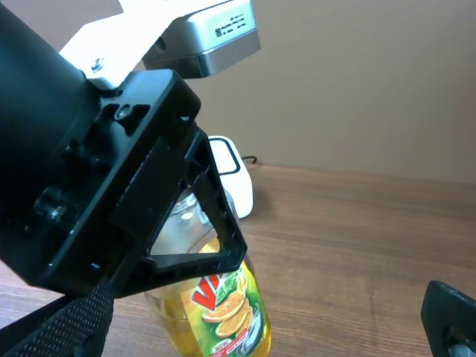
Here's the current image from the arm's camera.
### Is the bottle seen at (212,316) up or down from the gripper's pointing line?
down

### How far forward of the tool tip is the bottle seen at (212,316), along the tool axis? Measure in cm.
5.0

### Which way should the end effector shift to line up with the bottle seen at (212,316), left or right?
left

